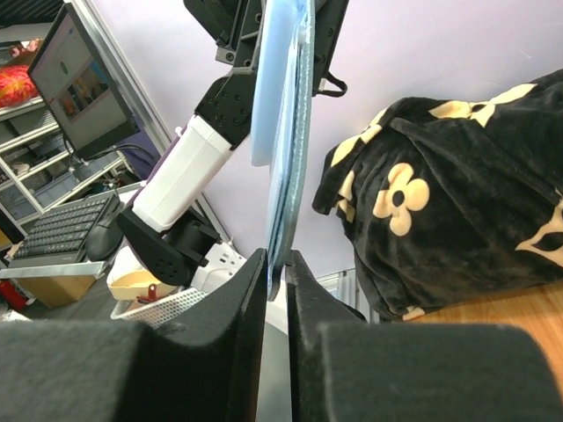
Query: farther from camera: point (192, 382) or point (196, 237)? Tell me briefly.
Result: Looking at point (192, 382) and point (196, 237), the one further back is point (196, 237).
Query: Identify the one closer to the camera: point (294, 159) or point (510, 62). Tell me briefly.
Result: Depth-wise, of point (294, 159) and point (510, 62), the nearer is point (294, 159).
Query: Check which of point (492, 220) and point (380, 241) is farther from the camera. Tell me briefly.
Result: Comparing point (380, 241) and point (492, 220), the more distant object is point (380, 241).
